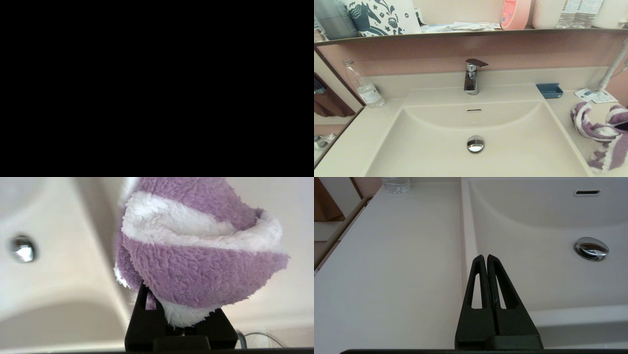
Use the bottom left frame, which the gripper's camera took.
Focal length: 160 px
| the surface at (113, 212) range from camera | 0.249 m |
